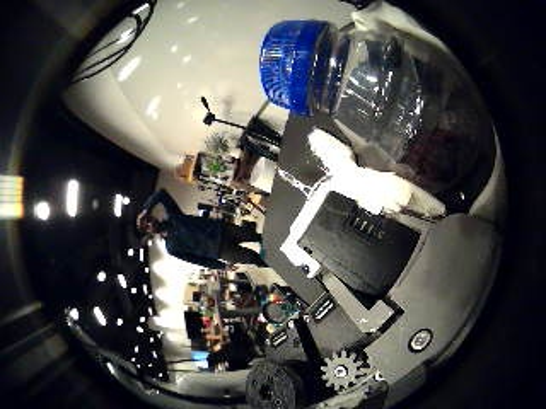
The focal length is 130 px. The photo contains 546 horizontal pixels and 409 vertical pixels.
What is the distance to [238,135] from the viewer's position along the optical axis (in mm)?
1261

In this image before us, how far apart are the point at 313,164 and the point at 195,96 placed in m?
1.001

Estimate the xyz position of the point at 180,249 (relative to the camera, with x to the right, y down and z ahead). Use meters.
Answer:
(-0.814, 0.425, 0.965)

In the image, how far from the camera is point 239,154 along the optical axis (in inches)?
53.81

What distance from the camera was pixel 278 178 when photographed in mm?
658

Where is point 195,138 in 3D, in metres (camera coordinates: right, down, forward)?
(-1.008, -0.818, 1.461)

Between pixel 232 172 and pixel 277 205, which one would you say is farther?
pixel 232 172

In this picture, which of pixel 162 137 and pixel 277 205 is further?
pixel 162 137

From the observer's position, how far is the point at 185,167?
2.041 meters

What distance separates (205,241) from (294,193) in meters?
0.948

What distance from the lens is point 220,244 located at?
1133mm

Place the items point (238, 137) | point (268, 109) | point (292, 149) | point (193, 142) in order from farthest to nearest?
point (193, 142), point (238, 137), point (268, 109), point (292, 149)

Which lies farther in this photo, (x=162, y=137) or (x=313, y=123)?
(x=162, y=137)

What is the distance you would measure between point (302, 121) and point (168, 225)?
4.233 feet

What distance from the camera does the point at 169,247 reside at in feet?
3.047

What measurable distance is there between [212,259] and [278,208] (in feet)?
3.043

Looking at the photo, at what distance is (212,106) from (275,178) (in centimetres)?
80.6

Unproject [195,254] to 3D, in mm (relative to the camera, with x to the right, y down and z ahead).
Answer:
(-697, 482, 1030)

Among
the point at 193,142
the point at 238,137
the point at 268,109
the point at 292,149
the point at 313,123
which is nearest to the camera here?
the point at 313,123

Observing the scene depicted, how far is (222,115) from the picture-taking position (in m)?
0.940

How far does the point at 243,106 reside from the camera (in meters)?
0.815

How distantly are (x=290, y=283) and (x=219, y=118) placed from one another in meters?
1.283

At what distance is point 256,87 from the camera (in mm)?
624
